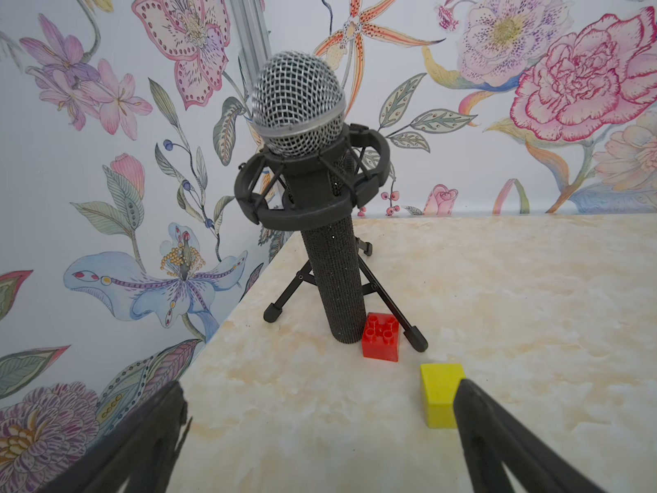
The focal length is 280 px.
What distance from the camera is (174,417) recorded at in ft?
0.291

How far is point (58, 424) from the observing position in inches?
9.77

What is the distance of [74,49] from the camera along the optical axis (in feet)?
0.766

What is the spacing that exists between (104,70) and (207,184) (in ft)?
0.500

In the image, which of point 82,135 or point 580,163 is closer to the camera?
point 82,135

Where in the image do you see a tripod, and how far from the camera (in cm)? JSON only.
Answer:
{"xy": [384, 293], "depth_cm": 26.5}

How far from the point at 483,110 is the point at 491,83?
0.108 ft

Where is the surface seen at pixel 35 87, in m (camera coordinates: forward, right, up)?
(0.211, -0.236, 0.119)

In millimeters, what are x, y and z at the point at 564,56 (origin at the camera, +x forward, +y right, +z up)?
(349, 295, 223)

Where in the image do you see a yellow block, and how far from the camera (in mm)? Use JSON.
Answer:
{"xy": [439, 383], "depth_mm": 200}

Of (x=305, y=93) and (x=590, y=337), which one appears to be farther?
(x=590, y=337)

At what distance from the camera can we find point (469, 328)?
0.271 meters

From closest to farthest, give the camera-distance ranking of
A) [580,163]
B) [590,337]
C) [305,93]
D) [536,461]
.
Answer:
1. [536,461]
2. [305,93]
3. [590,337]
4. [580,163]

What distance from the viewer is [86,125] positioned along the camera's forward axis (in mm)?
245

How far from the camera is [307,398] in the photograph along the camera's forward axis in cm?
24.1

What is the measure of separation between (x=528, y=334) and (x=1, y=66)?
47.0 centimetres

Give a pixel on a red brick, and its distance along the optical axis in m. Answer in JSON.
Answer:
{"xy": [381, 337], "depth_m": 0.256}

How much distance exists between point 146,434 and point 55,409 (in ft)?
0.908

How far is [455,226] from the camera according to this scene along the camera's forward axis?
41.9 centimetres

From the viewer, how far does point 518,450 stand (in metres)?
0.069
